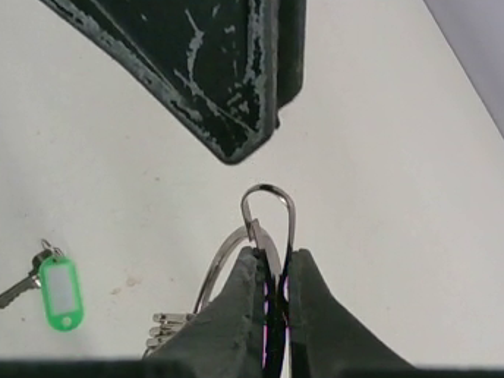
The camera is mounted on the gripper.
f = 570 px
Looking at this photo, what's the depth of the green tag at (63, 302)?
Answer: Roughly 35.7 centimeters
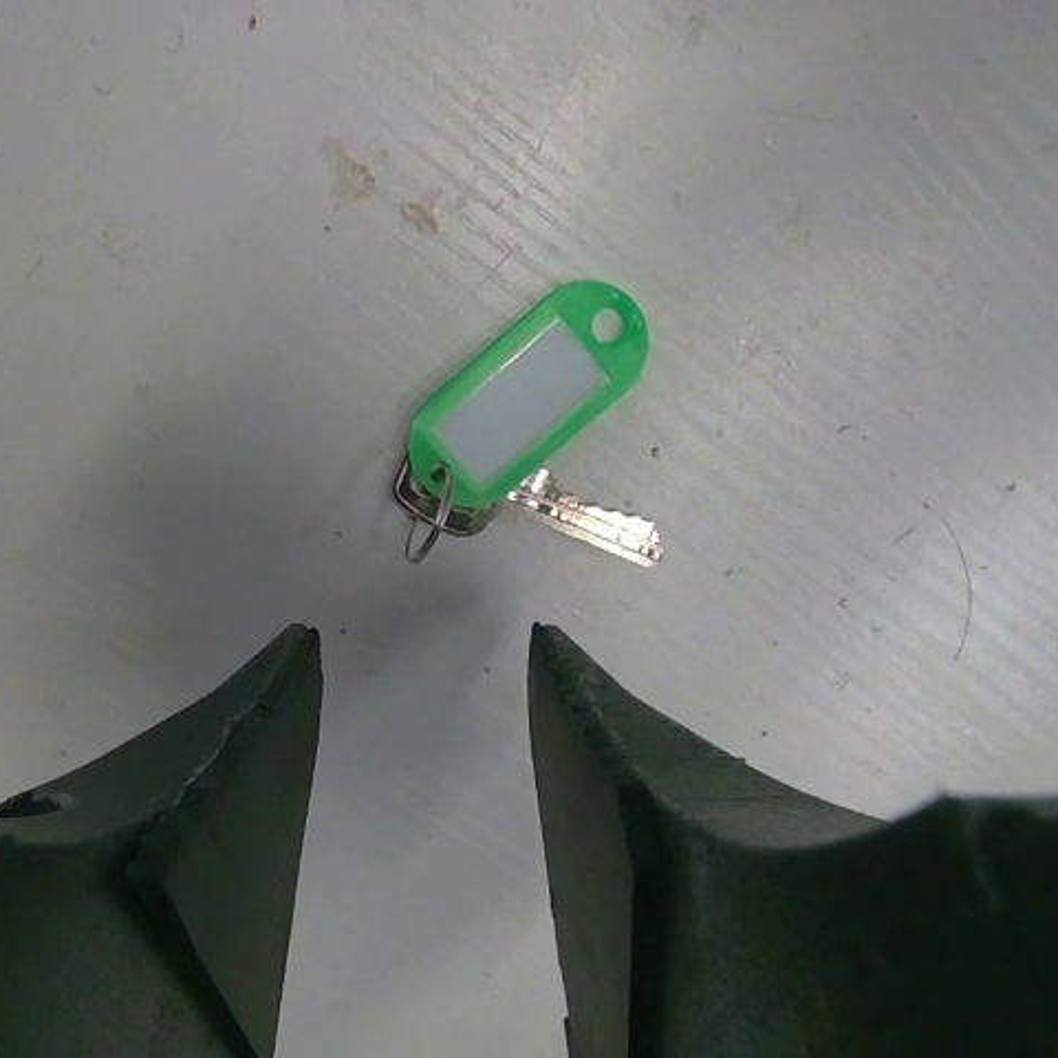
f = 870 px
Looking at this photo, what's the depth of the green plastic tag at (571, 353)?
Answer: Roughly 15.2 centimeters
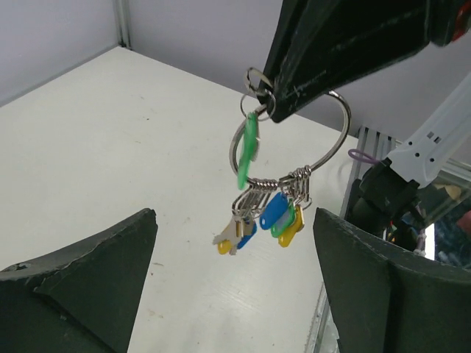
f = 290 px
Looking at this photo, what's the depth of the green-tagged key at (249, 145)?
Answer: Roughly 16.0 centimeters
